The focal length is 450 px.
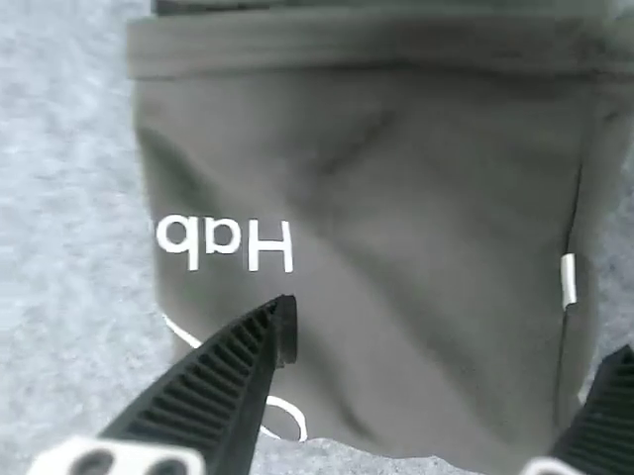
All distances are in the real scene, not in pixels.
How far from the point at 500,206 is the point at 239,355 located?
9.7 centimetres

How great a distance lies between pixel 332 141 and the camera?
15.5 centimetres

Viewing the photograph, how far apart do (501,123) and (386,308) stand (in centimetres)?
7.3

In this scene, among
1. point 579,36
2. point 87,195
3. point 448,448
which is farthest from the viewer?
point 87,195

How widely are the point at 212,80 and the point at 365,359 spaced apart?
116 millimetres

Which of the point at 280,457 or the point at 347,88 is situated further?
the point at 280,457

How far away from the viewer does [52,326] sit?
0.21 m

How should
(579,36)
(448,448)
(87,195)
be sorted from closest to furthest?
(579,36), (448,448), (87,195)

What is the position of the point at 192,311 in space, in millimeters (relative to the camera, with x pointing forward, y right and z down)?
(175, -52, 29)

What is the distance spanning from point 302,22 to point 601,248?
0.13m

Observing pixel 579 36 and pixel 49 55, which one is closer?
pixel 579 36

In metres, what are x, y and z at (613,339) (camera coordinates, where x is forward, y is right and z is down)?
(0.156, 0.100, 0.036)

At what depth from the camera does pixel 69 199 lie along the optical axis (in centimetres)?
19.7

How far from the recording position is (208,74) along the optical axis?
6.30 inches

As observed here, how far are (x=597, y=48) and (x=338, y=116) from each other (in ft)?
0.28

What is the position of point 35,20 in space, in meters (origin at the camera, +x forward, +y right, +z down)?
(0.185, -0.121, -0.091)

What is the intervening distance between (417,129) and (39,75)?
6.32 inches

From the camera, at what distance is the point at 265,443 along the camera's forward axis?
0.20 metres

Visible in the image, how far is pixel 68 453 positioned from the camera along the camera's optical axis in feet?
0.23

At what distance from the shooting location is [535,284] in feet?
0.50

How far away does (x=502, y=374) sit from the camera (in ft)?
0.51

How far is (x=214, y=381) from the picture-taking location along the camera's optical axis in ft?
0.31

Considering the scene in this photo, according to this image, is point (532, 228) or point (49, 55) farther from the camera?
point (49, 55)
